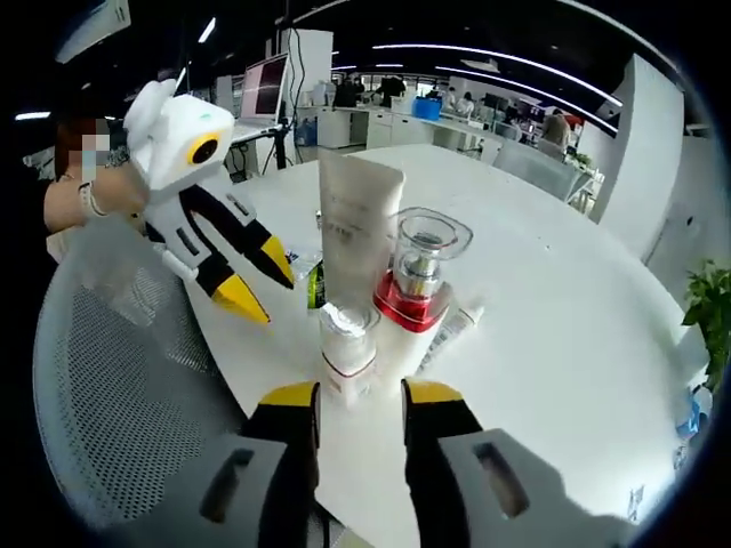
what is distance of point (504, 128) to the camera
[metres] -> The distance from the camera to point (504, 128) is 2.500 m.
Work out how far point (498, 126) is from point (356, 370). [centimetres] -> The estimated distance from point (356, 370) to point (498, 126) is 377.1 cm.
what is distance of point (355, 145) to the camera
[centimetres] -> The z-distance from the camera to point (355, 145) is 346.2 cm.
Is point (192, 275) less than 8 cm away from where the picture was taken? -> No
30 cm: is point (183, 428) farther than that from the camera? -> No
